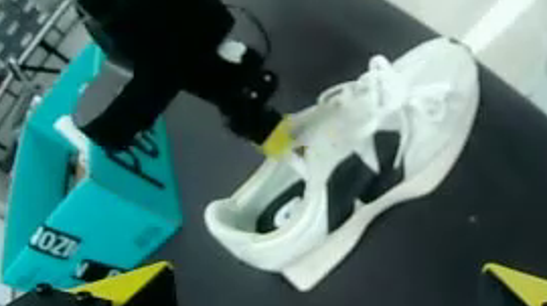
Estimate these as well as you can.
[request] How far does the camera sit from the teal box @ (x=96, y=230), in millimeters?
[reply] around 480 millimeters
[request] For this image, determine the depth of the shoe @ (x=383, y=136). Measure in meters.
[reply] around 0.36 meters
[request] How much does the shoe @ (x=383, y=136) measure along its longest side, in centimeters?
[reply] around 28 centimeters
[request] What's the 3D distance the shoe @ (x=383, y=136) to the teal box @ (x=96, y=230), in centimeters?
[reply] around 39 centimeters
